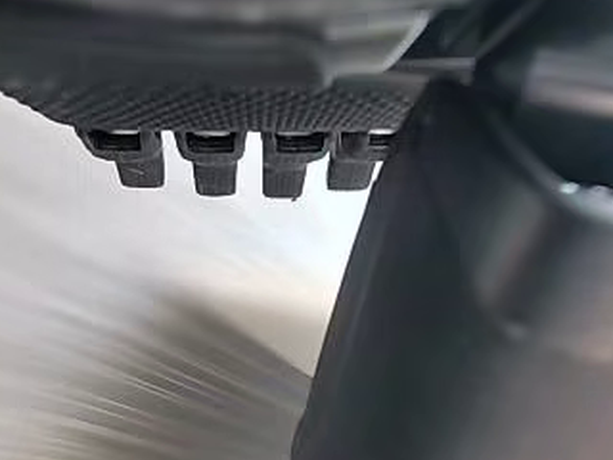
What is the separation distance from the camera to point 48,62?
0.052 meters

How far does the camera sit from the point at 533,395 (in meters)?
0.050

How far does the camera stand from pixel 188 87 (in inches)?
2.23

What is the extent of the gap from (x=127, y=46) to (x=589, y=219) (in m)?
0.039

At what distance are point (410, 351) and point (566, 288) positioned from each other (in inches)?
0.54

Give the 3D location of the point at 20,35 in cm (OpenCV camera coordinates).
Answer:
(-2.4, -1.7, 4.8)

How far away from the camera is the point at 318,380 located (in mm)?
65

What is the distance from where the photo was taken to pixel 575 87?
0.048 metres

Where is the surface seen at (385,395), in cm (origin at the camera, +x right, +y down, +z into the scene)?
(0.8, 1.6, 5.5)

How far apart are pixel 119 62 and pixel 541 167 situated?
1.44 inches

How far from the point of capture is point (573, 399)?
1.99 inches

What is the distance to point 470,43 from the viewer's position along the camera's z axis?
0.048 m

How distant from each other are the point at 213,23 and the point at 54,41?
14mm

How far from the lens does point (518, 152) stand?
0.154 feet

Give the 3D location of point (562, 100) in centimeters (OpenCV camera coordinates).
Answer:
(1.9, -1.0, 4.8)

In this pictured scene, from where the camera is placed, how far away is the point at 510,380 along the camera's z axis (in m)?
0.049
